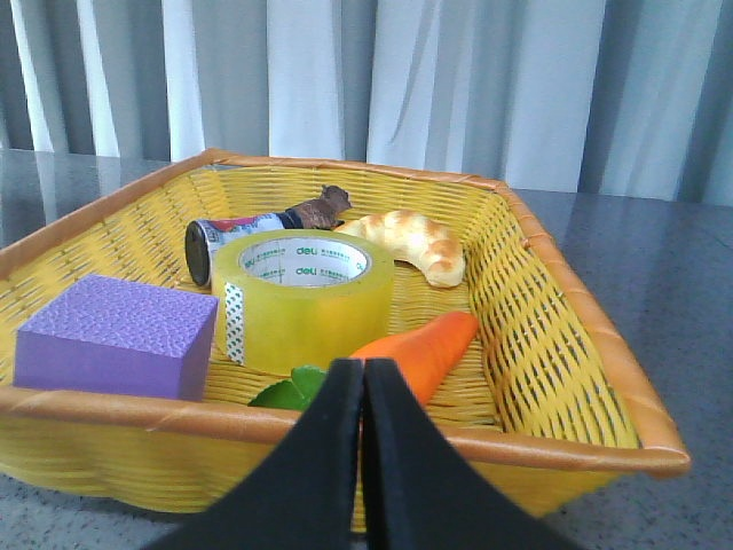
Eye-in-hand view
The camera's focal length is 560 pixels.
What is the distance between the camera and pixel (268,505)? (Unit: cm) 6.4 centimeters
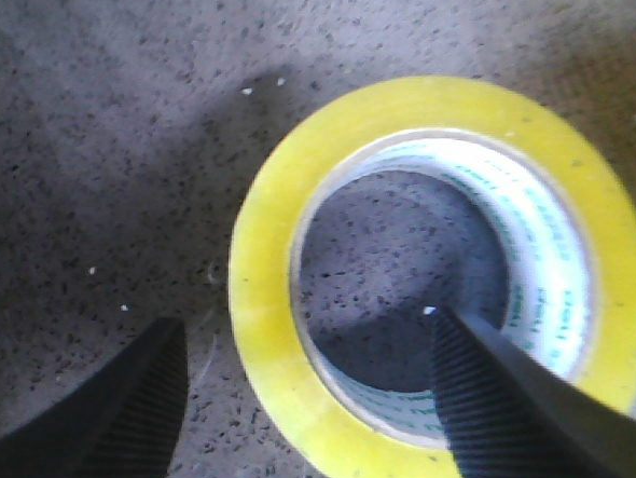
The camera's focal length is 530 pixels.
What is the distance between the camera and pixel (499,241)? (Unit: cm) 18.3 centimeters
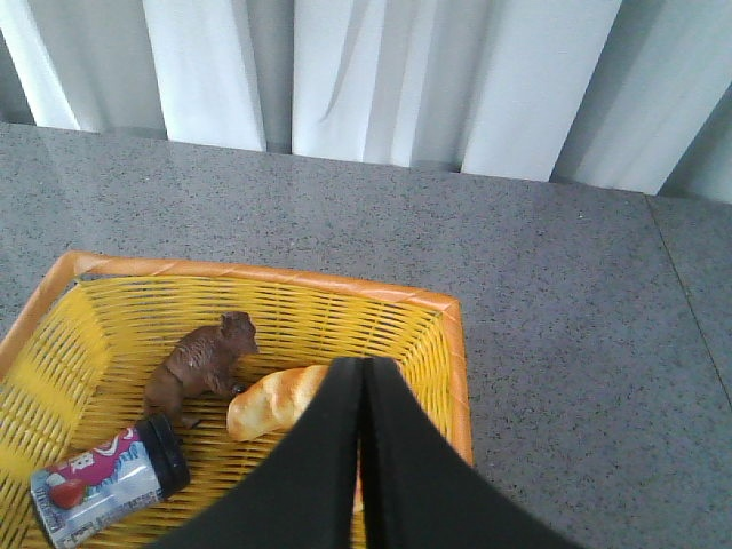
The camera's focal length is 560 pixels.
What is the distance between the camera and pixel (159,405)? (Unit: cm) 37.9 centimeters
